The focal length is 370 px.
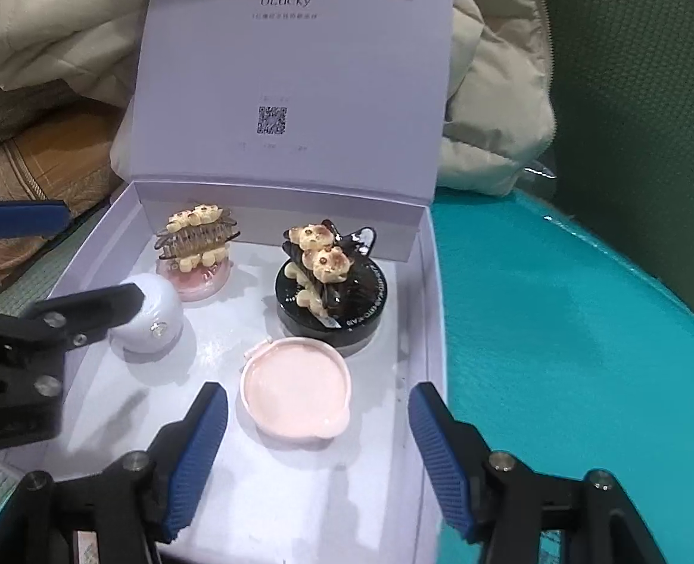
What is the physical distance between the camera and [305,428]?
0.563 feet

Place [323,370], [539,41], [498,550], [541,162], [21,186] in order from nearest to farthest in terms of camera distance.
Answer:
[498,550]
[323,370]
[21,186]
[539,41]
[541,162]

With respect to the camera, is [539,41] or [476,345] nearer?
[476,345]

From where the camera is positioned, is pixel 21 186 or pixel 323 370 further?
pixel 21 186

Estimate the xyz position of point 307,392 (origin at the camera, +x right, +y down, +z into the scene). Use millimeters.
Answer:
(-20, 58, 185)

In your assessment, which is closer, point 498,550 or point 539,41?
point 498,550

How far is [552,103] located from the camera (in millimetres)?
316

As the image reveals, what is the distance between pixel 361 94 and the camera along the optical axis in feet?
0.70

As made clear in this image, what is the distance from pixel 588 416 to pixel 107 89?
475mm

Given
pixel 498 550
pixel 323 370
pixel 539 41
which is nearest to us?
pixel 498 550

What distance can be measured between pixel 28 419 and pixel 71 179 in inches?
11.22

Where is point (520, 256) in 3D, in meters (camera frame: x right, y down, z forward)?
(0.155, -0.023, 0.300)

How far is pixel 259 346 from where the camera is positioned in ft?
0.65

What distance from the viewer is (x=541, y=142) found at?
0.29 m

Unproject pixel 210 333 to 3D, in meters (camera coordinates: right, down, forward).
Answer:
(-0.087, 0.033, 0.222)

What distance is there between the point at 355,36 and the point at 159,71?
0.463 feet

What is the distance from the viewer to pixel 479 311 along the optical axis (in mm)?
257

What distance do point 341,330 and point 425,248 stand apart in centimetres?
7.7

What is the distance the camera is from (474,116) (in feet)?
0.96

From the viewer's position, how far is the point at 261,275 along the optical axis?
0.842 ft

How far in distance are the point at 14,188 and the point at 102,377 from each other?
8.21 inches

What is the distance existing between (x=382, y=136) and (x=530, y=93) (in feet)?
0.61

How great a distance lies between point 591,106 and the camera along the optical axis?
11.37 inches
